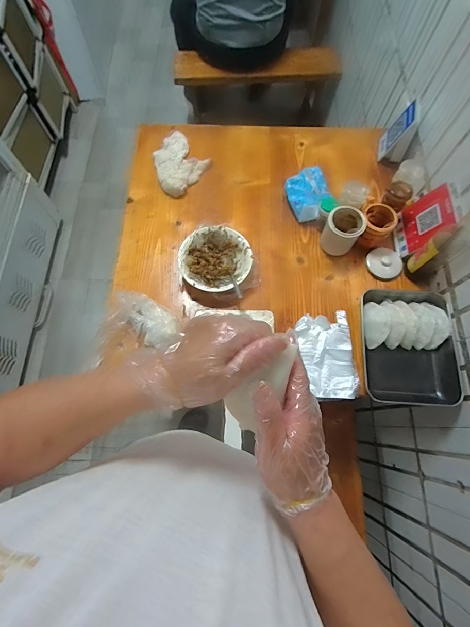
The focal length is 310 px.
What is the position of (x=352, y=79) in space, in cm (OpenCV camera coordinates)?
(49.8, -99.3, 133.5)

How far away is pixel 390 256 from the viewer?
2.578 ft

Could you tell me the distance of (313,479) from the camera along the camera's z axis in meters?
0.280

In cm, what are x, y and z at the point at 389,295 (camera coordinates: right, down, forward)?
(36.7, -4.3, 74.4)

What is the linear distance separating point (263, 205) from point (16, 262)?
1.033 m

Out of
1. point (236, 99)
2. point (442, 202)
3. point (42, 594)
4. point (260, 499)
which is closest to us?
point (42, 594)

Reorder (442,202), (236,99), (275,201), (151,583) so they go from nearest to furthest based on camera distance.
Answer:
(151,583), (442,202), (275,201), (236,99)

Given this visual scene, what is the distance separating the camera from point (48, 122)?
5.033 ft

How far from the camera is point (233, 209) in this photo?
0.847 metres

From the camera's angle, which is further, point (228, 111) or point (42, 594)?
point (228, 111)

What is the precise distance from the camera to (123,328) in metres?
0.711

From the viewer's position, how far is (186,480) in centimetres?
30.4

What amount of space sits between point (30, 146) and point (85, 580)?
5.781ft

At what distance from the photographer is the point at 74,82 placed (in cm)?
185.9

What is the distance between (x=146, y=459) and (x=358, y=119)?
4.700ft

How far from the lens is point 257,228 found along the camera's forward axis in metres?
0.836

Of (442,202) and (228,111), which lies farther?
(228,111)

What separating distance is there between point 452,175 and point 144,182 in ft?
2.488

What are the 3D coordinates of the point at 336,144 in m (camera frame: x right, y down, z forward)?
(0.303, -0.506, 0.938)

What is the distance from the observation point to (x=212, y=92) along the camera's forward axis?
2.026 metres

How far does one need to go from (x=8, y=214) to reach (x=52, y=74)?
1056mm

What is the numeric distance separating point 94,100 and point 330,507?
2479 millimetres

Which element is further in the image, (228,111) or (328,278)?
(228,111)
